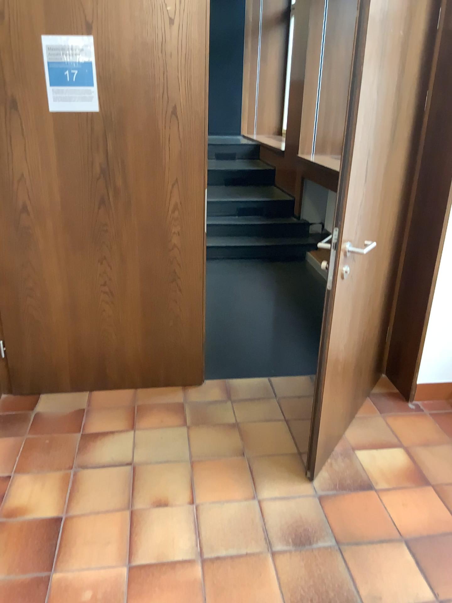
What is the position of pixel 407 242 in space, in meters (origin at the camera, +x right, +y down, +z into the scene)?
(0.95, -0.27, 2.62)

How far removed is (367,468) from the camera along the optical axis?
2.19 m

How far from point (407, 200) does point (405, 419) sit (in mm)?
1122

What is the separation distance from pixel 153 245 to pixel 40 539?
1.36 meters

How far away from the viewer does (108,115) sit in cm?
224

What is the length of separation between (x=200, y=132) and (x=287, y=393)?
56.9 inches

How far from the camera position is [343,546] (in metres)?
1.80

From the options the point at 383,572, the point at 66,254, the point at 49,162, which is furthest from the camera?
the point at 66,254

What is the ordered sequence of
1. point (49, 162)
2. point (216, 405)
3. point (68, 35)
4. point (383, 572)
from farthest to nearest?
point (216, 405), point (49, 162), point (68, 35), point (383, 572)

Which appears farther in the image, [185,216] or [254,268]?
[254,268]

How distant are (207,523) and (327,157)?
1387 mm

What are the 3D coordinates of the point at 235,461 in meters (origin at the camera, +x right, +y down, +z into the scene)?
(0.05, 0.73, 2.20)

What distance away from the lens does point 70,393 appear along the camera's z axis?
2.69m

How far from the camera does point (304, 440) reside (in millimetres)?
2355

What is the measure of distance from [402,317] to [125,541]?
1.74 m

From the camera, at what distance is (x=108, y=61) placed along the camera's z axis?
215 centimetres

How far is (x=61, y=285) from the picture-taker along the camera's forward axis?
98.5 inches

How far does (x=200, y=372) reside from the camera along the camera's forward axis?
279 cm

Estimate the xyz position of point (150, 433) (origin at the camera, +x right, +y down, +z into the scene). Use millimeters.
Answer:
(-353, 657, 2379)

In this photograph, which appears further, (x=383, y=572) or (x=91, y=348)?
(x=91, y=348)

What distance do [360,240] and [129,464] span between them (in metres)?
1.35

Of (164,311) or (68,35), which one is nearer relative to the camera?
(68,35)

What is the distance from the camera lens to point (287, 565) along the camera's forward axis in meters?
1.72
